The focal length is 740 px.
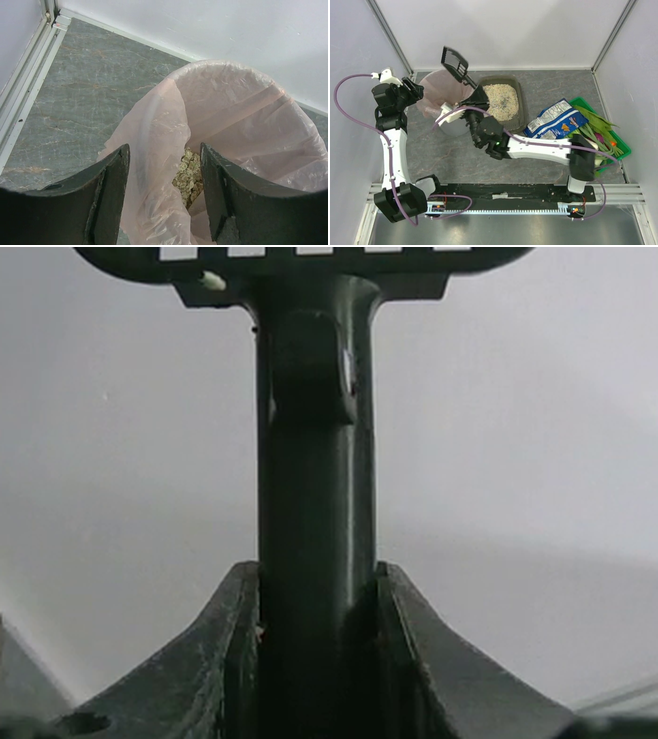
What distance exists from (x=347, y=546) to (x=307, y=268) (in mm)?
53

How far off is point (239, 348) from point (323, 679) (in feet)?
1.75

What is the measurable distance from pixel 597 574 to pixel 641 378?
226 millimetres

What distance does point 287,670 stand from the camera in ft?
0.42

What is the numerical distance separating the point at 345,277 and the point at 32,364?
1.788 feet

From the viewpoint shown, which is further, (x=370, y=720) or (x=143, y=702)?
(x=370, y=720)

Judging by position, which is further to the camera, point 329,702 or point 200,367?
point 200,367

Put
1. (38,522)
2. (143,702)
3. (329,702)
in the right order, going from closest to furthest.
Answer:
(143,702) → (329,702) → (38,522)

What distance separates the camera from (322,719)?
0.13 metres

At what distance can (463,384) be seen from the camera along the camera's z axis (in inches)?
26.16

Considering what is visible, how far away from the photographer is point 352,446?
13.4cm

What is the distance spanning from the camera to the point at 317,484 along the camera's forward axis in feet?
0.43

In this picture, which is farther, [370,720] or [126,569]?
[126,569]

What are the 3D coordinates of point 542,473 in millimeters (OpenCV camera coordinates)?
(210, -19, 723)

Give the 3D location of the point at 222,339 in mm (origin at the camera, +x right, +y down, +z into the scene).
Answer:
(-91, -131, 627)

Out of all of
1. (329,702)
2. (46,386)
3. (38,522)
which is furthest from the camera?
(38,522)

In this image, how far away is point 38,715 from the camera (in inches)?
27.78

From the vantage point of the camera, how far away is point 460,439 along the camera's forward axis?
691 millimetres

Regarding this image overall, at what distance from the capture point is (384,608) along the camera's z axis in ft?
0.41

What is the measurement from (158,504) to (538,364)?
0.38 metres

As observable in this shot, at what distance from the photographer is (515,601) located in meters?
0.80

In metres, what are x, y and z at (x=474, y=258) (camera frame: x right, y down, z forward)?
(0.028, -0.045, 0.140)

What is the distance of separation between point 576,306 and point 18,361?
1.581 ft
